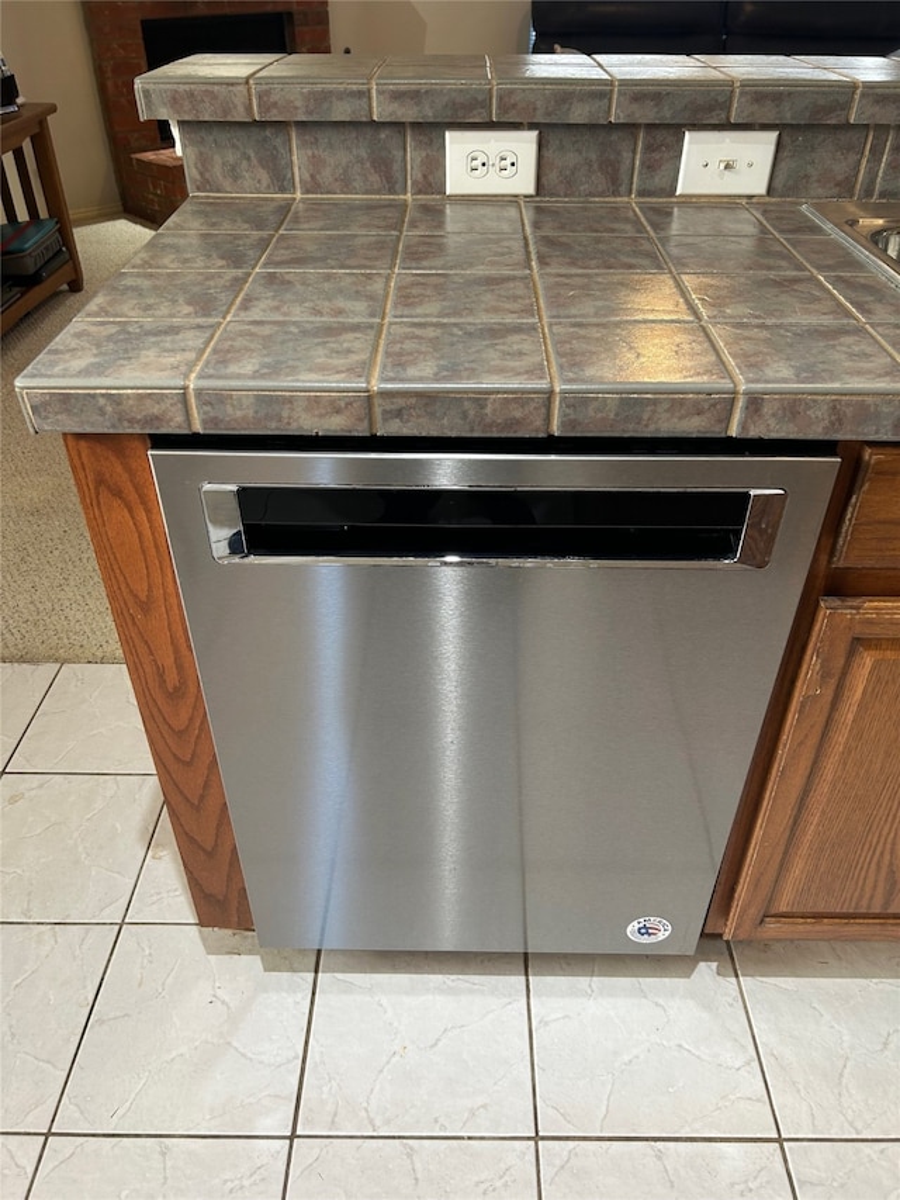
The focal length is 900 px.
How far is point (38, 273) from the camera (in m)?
3.375
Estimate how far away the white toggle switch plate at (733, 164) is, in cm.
123.5
